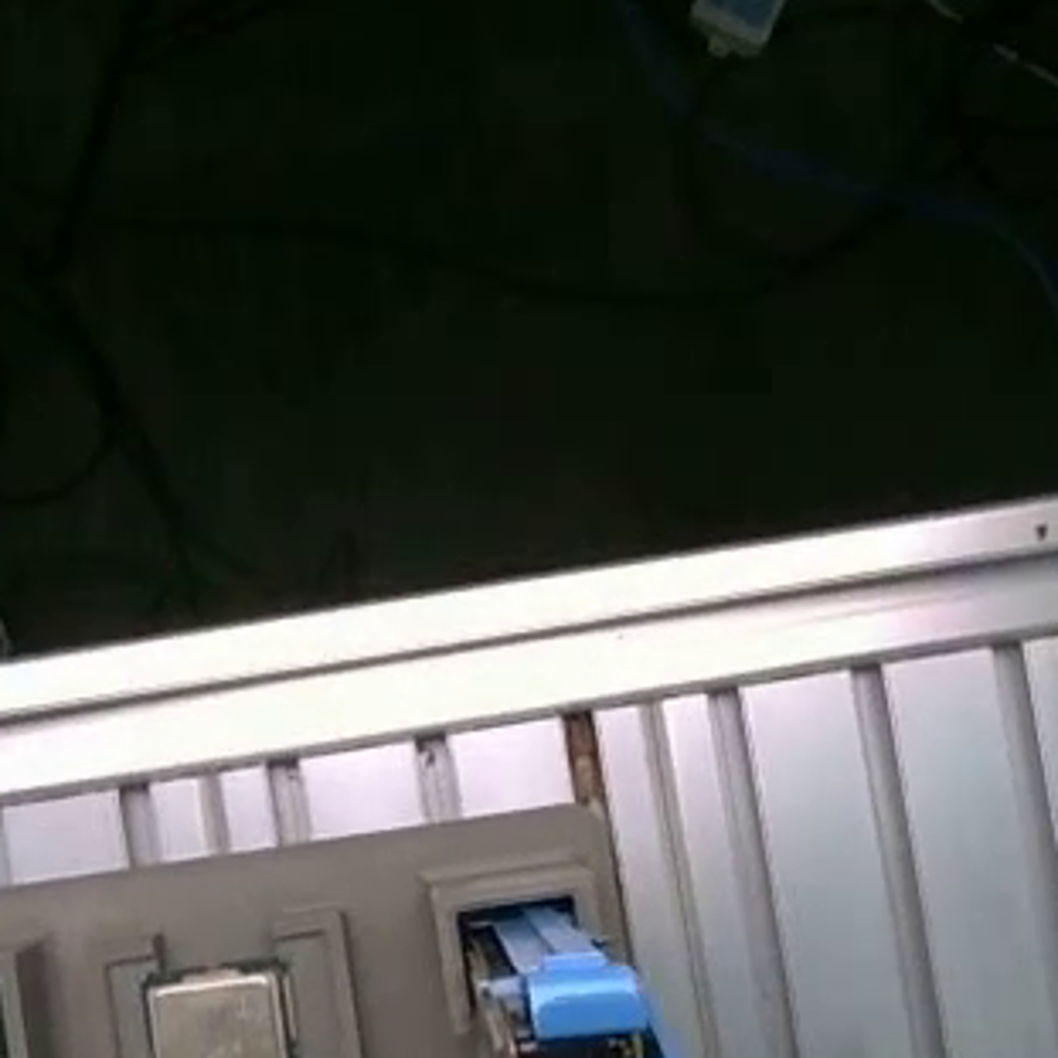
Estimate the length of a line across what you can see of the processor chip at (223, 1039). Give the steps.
True size ≈ 3.4 cm
Endpoints: (154, 1048), (289, 1031)
Size in the image = √((289 − 154)² + (1048 − 1031)²) = 136 px
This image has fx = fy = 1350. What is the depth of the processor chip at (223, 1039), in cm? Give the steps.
Distance from the camera = focal length × true size / size in the image = 1350 × 3.4 / 136 = 33.8 cm
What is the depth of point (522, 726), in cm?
36.2
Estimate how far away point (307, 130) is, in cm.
119.2
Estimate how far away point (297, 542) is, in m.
1.19
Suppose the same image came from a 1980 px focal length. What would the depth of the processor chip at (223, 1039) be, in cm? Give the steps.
Distance from the camera = focal length × true size / size in the image = 1980 × 3.4 / 136 = 49.5 cm
